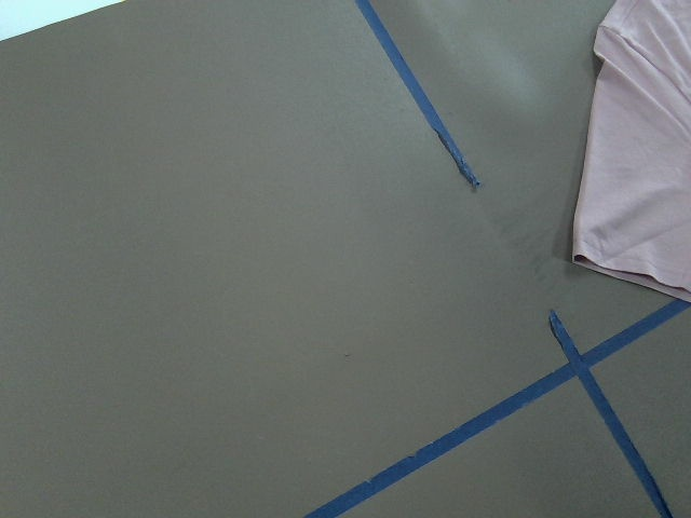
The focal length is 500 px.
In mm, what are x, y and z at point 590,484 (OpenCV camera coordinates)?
(162, 148, 333)

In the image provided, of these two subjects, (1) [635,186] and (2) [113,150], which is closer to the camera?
(2) [113,150]

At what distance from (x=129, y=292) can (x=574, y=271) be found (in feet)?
1.036

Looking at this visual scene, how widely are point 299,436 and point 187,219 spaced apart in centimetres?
16.5

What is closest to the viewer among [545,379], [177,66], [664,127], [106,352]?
[106,352]

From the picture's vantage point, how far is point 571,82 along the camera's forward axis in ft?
1.362

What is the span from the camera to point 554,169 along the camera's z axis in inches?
15.43

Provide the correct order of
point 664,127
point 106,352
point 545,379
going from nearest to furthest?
point 106,352 < point 545,379 < point 664,127

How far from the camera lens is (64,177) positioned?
1.141 feet

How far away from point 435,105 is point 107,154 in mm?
247

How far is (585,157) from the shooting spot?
1.304ft

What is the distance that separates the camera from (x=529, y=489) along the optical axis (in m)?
0.328

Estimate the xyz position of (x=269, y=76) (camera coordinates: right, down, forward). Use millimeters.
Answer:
(-59, -143, 385)

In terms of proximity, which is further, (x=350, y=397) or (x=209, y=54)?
(x=209, y=54)

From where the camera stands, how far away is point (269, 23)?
1.304 feet

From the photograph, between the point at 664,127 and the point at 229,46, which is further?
the point at 664,127

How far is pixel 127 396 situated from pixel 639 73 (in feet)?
1.543

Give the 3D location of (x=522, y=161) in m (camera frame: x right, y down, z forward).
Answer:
(0.137, -0.078, 0.391)

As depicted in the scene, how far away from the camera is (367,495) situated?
1.038 feet

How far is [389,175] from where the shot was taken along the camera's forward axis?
375mm

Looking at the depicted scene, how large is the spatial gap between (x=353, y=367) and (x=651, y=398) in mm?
212

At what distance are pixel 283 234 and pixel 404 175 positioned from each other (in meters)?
0.101

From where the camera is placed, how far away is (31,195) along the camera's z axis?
0.342 m
